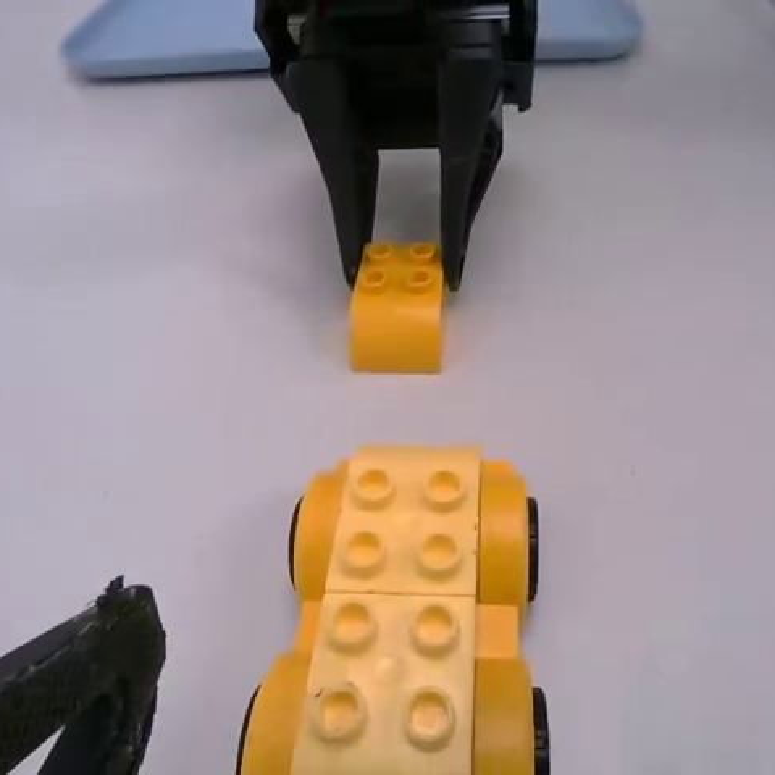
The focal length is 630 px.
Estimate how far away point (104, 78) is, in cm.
40.2
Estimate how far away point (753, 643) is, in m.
0.160
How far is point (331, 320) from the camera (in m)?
0.244
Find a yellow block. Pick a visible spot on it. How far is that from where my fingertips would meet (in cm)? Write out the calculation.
Where the fingertips would meet: pixel (465, 622), depth ≈ 9.5 cm
Yellow block: pixel (401, 283), depth ≈ 22.3 cm
Ahead = object depth − fingertip depth = 22.3 − 9.5 = 12.8 cm
Right of the fingertips ≈ -2.2 cm
Down from the fingertips ≈ -7.3 cm
Distance = √(ahead² + right² + down²) = √(12.8² + (-2.2)² + (-7.3)²) = 14.9 cm
